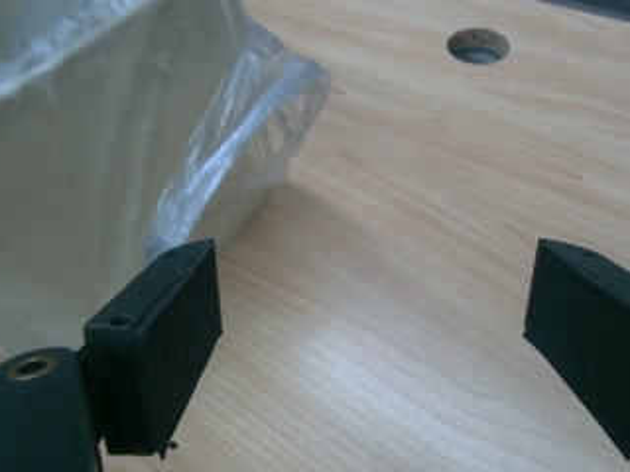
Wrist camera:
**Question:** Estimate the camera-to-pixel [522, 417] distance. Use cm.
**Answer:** roughly 19.0 centimetres

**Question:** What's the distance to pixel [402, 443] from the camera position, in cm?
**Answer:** roughly 19.1 centimetres

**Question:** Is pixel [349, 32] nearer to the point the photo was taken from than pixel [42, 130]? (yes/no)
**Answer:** no

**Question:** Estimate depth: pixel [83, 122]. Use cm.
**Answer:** roughly 14.9 centimetres

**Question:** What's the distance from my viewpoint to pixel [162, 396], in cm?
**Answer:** roughly 7.3 centimetres

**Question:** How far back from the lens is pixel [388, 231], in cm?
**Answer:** roughly 25.5 centimetres

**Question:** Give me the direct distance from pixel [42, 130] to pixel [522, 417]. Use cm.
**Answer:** roughly 22.2 centimetres

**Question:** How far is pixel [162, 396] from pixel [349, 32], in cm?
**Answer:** roughly 36.5 centimetres

